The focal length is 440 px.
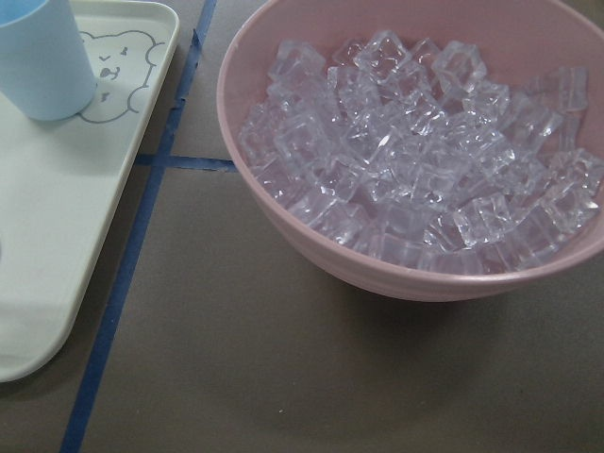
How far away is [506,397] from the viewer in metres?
0.226

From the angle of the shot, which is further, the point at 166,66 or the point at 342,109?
the point at 166,66

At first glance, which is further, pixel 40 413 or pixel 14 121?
pixel 14 121

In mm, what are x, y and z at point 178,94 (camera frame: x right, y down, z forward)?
(-93, -101, 332)

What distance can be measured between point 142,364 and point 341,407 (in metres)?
0.107

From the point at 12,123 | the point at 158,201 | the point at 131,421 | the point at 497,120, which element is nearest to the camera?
the point at 131,421

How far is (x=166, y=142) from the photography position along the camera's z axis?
309mm

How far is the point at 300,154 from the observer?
0.217 m

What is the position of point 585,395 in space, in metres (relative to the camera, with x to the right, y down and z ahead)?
(0.147, 0.087, 0.227)

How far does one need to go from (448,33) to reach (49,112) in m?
0.273

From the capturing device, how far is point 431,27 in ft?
0.885

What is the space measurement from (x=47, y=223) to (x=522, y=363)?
0.954 ft

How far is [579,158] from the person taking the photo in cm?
22.3

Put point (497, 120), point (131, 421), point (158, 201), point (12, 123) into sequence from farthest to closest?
point (12, 123), point (158, 201), point (497, 120), point (131, 421)

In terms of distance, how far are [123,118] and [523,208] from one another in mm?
270

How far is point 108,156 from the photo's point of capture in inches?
11.88

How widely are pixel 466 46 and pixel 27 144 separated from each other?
0.979ft

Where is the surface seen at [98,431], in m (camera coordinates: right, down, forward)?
(-0.102, 0.101, 0.218)

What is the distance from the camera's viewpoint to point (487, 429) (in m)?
0.219

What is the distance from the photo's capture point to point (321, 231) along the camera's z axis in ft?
0.638

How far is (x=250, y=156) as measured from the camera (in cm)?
21.1

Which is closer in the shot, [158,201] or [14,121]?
[158,201]

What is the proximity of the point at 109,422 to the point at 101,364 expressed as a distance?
3.0cm
